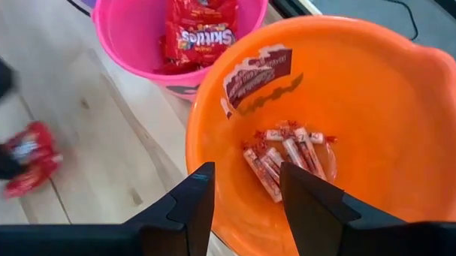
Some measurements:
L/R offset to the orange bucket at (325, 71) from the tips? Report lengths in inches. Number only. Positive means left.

-2.6

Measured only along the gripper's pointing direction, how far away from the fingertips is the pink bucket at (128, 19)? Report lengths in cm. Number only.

16.9

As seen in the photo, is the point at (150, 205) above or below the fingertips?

below

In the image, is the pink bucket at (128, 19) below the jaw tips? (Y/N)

N

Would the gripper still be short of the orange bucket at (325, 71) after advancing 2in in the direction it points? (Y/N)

Y

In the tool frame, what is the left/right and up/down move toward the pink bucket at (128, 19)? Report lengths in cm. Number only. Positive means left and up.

+11.1, +7.7

